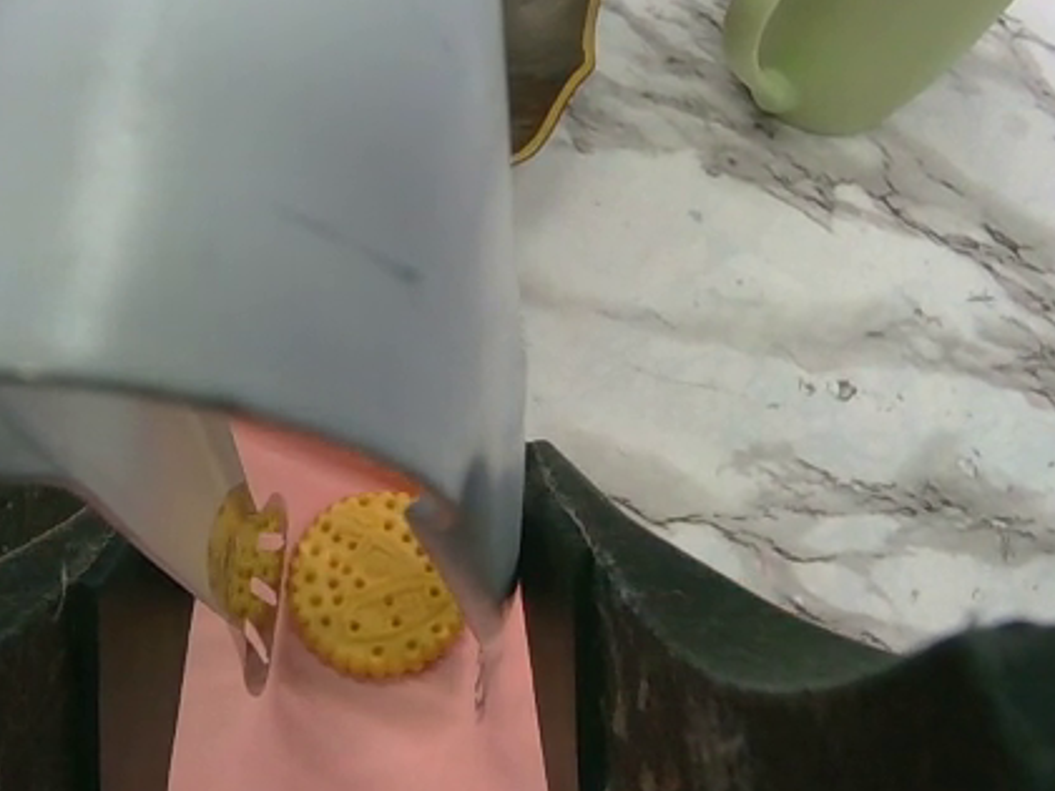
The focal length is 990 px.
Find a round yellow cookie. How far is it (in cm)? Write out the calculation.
Location: (375, 608)
Edge pixels: (330, 508), (402, 674)
Span in pixels = sqrt((402 - 330)^2 + (674 - 508)^2) = 181 px
Actual span ≈ 4.6 cm
Depth = focal length * actual span / span in pixels = 990 * 4.6 / 181 = 25.2 cm
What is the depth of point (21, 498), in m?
0.26
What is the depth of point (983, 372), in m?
0.31
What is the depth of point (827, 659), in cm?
7.1
